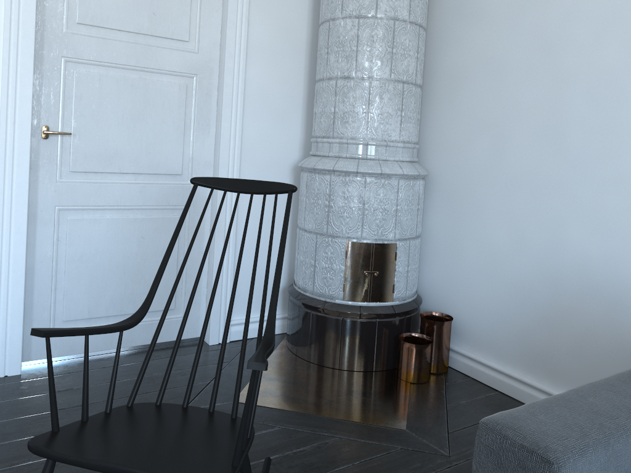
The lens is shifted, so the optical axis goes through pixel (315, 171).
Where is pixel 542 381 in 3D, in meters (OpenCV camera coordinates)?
(1.04, 0.96, 2.48)

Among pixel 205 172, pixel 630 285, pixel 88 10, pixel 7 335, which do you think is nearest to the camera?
pixel 630 285

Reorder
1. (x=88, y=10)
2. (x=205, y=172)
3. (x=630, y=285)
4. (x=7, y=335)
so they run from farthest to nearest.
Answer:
(x=205, y=172)
(x=88, y=10)
(x=7, y=335)
(x=630, y=285)

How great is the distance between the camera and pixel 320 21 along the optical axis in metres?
3.02

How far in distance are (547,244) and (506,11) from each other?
1.16m

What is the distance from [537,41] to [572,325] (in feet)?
4.27

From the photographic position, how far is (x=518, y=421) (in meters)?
1.34

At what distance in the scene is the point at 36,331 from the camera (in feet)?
4.38

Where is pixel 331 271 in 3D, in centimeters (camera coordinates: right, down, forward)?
(8, 52, 282)

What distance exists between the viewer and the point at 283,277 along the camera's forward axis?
3.28 metres

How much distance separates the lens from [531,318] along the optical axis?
2.54 m

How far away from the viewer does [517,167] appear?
8.64 feet

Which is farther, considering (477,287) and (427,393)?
(477,287)

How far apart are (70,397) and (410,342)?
1.62 meters

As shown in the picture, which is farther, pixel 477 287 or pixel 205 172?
pixel 205 172

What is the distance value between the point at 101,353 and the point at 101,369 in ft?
0.65

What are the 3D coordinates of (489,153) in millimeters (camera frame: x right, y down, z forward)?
(890, -93, 2773)

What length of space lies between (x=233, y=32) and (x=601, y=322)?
89.0 inches

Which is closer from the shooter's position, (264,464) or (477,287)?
(264,464)

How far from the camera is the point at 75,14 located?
103 inches

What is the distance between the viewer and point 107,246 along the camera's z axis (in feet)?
9.05

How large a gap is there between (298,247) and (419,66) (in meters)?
1.20

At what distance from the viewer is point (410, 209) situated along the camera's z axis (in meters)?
2.87
